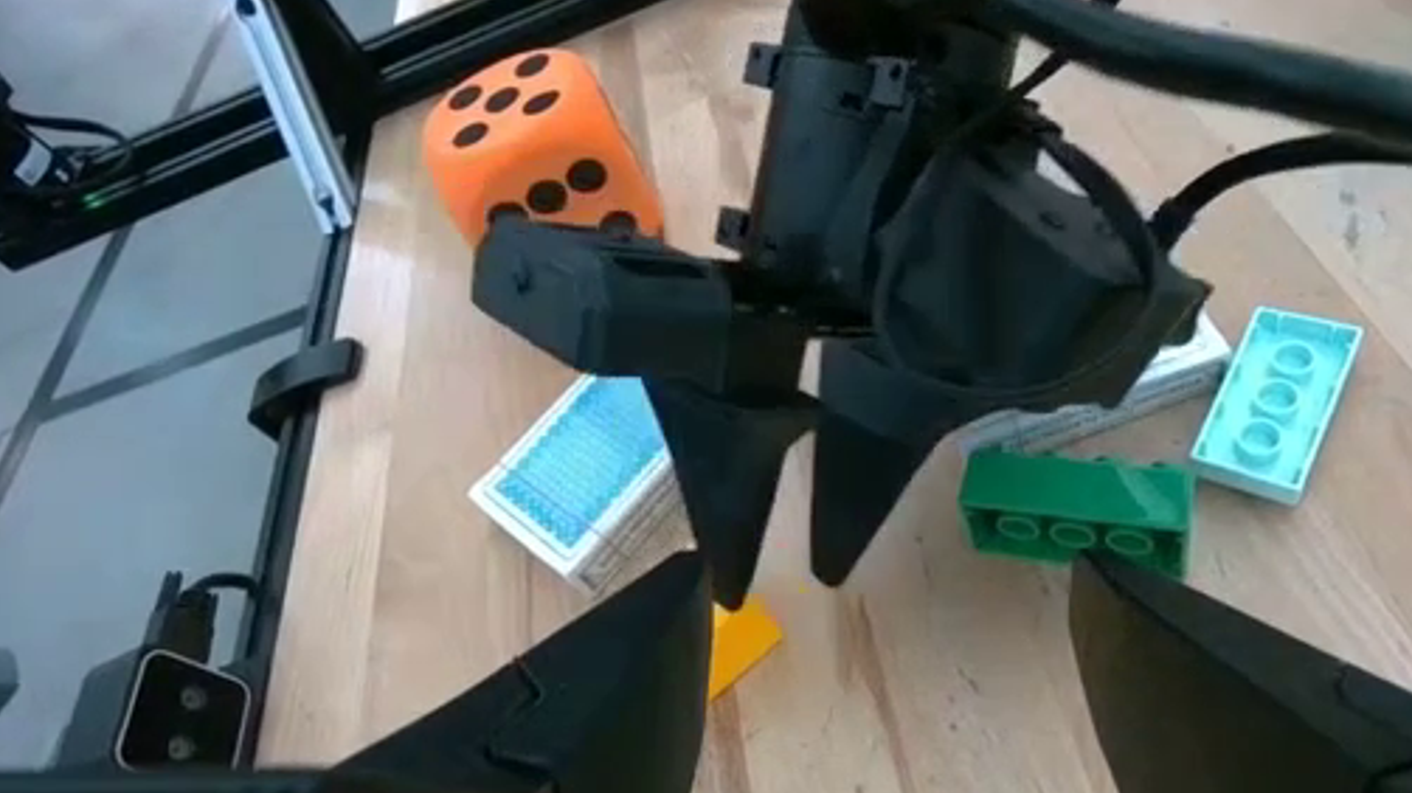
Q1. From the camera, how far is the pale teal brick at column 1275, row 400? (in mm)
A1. 281 millimetres.

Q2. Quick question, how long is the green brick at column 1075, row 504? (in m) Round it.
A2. Around 0.06 metres long.

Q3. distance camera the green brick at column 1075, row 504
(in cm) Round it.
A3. The depth is 26 centimetres.

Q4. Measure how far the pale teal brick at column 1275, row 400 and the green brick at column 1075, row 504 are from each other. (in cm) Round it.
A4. Looks like 8 centimetres.

